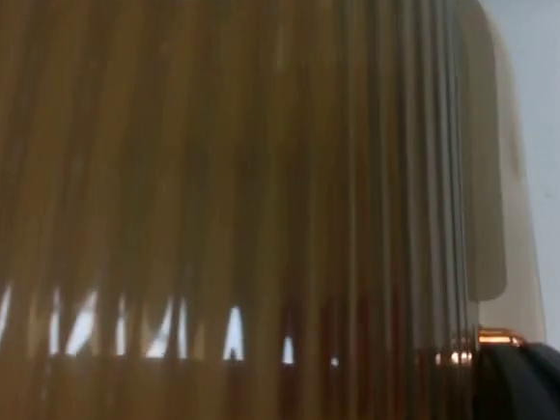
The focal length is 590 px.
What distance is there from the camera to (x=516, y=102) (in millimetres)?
323

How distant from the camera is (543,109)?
31.9cm

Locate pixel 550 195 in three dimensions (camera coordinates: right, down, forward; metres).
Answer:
(0.137, -0.007, 0.303)

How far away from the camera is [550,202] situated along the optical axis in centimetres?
30.2

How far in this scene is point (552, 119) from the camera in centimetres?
31.7

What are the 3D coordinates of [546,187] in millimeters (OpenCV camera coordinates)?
(136, -11, 305)

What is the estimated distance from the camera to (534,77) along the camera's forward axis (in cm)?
32.6

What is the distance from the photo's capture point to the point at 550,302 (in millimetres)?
286

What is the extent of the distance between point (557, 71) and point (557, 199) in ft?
0.242

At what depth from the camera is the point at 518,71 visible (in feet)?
1.081

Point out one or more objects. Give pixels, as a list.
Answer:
- ribbed lid [219, 206]
- copper handle [493, 338]

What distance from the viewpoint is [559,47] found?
0.330m
